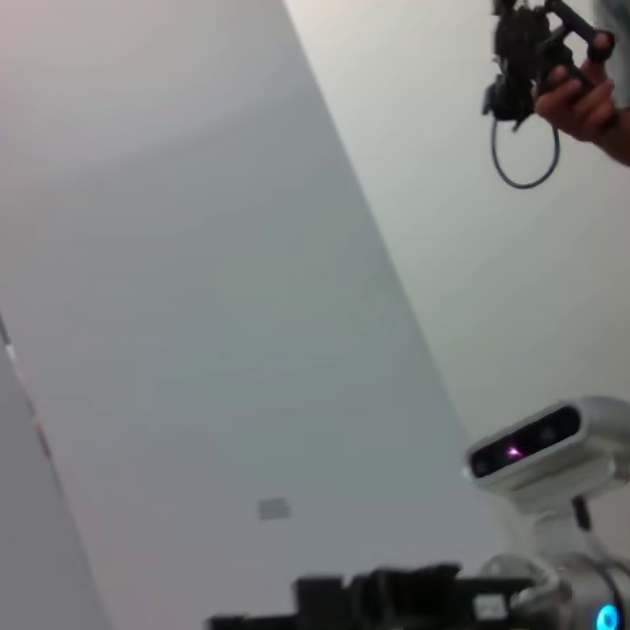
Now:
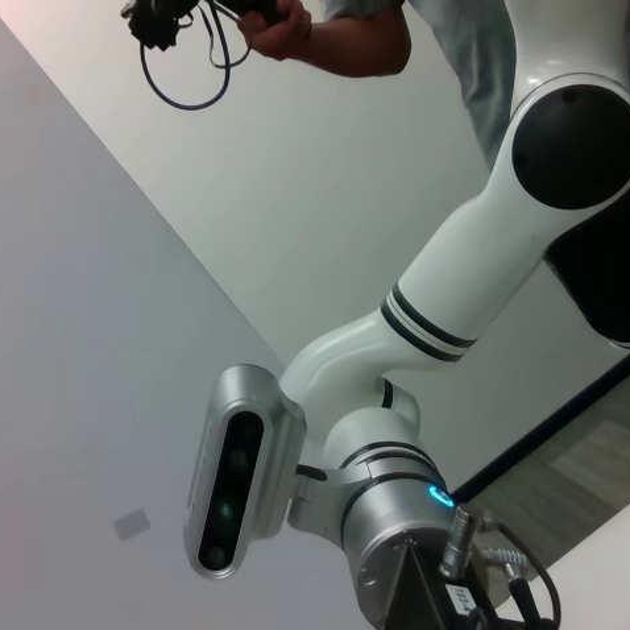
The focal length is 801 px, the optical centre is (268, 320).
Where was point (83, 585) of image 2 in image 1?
[219, 547]
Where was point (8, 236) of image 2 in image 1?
[248, 227]
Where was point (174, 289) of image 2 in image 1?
[375, 312]
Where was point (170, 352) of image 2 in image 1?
[355, 367]
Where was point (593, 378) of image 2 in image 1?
out of view
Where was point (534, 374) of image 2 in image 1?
out of view
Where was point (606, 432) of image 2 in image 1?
out of view
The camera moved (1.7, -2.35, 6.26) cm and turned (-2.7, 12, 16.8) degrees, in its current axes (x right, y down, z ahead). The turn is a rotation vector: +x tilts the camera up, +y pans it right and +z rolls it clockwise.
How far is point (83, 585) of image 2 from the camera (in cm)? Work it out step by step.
In image 1: (219, 547)
Lens distortion: small
Corrected for the turn = (219, 547) rotated by (2.7, -12, -16.8) degrees = (115, 542)
Disparity in y = 542 - 585 = -43 px
Pixels from centre = 542 - 320 = 222 px
Depth = (focal length * move down - pixels from centre * move ahead) / disparity = (801 * (-2.35) - 222 * 6.26) / (-43) = (-1882.35 - 1389.72) / (-43) = -3272.07 / (-43) = 76.1 cm
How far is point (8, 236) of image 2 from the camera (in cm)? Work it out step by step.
In image 1: (248, 227)
Lens distortion: small
Corrected for the turn = (248, 227) rotated by (2.7, -12, -16.8) degrees = (45, 221)
Disparity in x = 45 - 8 = 37 px
Pixels from centre = 45 - 268 = -223 px
Depth = (focal length * move right - pixels from centre * move ahead) / disparity = (801 * 1.7 - (-223) * 6.26) / 37 = (1361.7 - (-1395.98)) / 37 = 2757.68 / 37 = 74.5 cm
